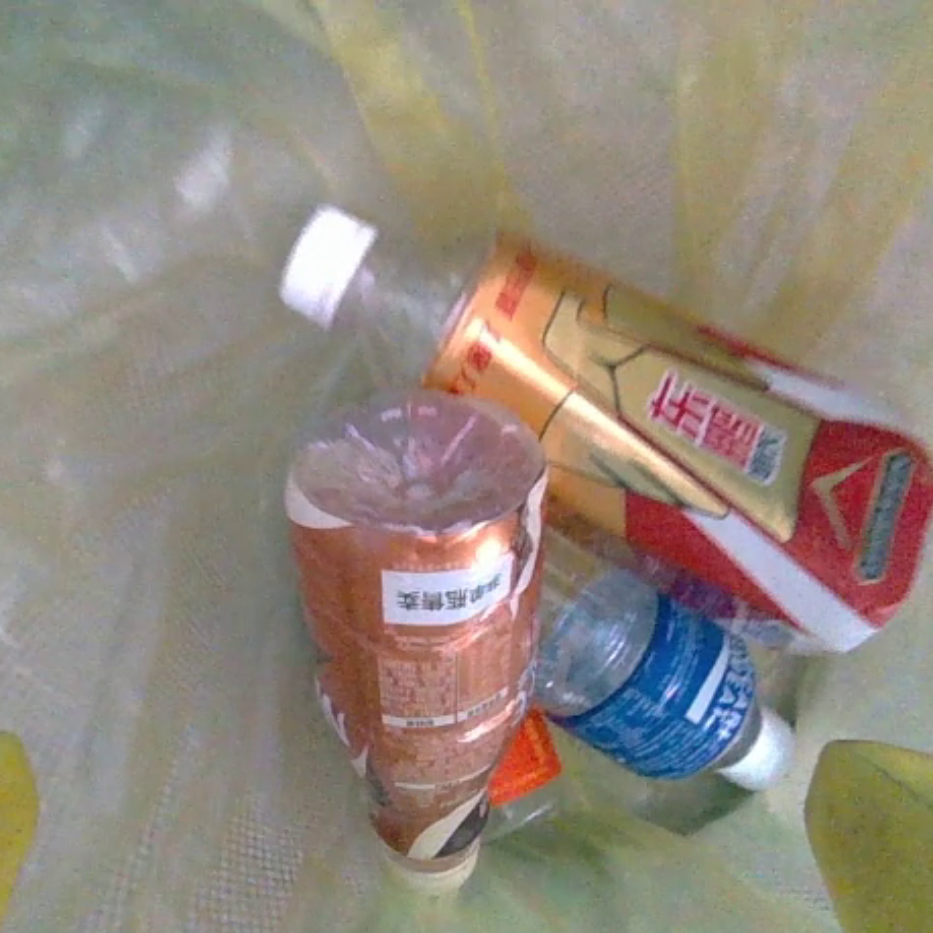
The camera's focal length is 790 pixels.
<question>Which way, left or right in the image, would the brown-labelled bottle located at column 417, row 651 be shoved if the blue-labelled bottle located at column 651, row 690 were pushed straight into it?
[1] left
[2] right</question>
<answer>[1]</answer>
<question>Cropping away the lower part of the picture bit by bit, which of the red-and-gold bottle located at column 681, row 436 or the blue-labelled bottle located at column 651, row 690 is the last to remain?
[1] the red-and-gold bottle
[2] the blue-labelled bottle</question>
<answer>[1]</answer>
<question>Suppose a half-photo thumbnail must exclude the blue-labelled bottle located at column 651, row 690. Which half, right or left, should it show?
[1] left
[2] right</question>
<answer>[1]</answer>
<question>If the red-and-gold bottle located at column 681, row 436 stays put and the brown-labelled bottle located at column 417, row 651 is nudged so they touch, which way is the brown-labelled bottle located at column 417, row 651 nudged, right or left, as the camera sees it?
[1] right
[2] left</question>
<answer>[1]</answer>
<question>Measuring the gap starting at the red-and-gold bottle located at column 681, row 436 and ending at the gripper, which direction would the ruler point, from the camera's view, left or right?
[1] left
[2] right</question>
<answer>[1]</answer>
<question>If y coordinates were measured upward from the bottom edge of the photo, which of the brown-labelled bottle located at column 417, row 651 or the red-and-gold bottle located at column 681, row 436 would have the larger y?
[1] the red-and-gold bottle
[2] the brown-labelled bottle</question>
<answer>[1]</answer>
